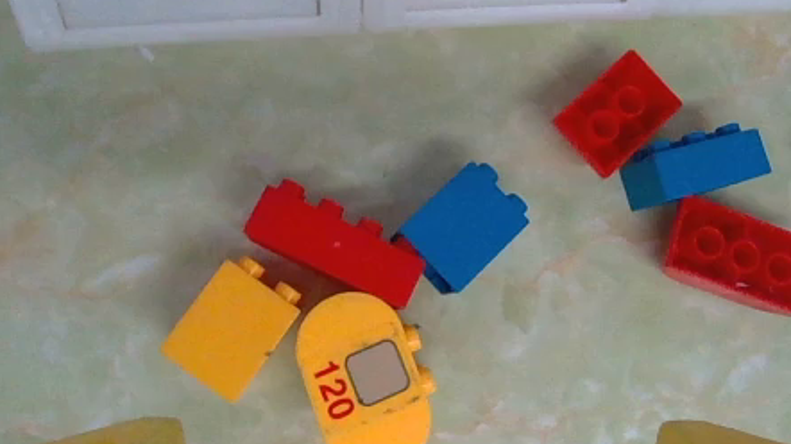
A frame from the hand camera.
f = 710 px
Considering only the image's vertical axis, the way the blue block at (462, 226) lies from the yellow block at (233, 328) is up.
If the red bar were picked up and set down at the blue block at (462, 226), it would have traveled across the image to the right.
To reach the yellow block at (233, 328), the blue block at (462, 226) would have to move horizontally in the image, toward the left.
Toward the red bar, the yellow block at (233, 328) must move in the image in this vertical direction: up.
